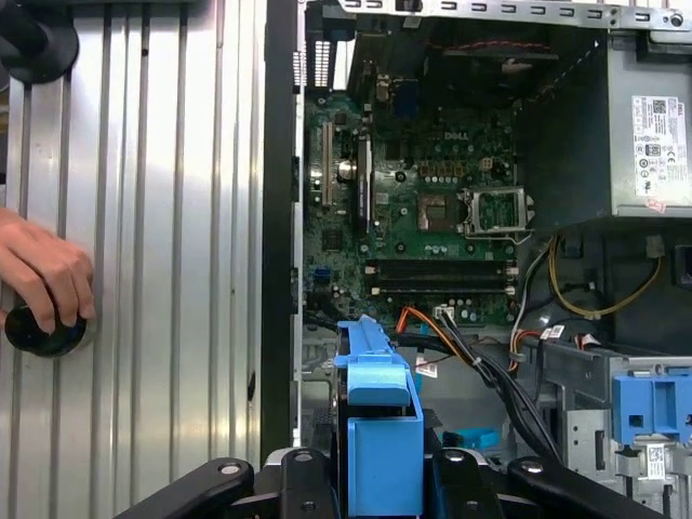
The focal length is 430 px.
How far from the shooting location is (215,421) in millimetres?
445

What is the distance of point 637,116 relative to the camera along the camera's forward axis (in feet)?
1.062

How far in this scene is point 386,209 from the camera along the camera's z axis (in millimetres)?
450

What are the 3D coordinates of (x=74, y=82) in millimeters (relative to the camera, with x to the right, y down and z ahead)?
(-288, -194, 454)

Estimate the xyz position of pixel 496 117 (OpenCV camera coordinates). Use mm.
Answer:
(165, -158, 460)

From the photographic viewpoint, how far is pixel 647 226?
36.5 centimetres

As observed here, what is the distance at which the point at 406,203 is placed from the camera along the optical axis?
0.451 meters

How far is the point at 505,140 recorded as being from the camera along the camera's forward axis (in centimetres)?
46.2

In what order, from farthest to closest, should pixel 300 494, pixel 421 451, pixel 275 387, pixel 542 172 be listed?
1. pixel 542 172
2. pixel 275 387
3. pixel 421 451
4. pixel 300 494

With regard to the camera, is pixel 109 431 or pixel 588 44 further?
pixel 109 431

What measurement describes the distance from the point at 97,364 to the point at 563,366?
450 mm

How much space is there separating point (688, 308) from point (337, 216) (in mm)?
321

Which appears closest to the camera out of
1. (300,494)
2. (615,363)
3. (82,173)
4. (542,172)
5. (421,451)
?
(300,494)

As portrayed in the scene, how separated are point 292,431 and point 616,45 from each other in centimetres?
37.2

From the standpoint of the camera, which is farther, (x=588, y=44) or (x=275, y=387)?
(x=588, y=44)

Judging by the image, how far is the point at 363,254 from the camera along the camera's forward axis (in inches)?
17.53

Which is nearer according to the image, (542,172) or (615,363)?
(615,363)

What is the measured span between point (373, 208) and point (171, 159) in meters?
0.222

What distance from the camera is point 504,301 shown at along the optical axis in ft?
1.485

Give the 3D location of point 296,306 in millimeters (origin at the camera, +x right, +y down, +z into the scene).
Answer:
(-31, 28, 287)

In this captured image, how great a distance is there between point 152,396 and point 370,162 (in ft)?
1.058

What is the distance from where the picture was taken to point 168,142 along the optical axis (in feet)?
1.499

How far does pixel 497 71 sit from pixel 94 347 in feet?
1.518
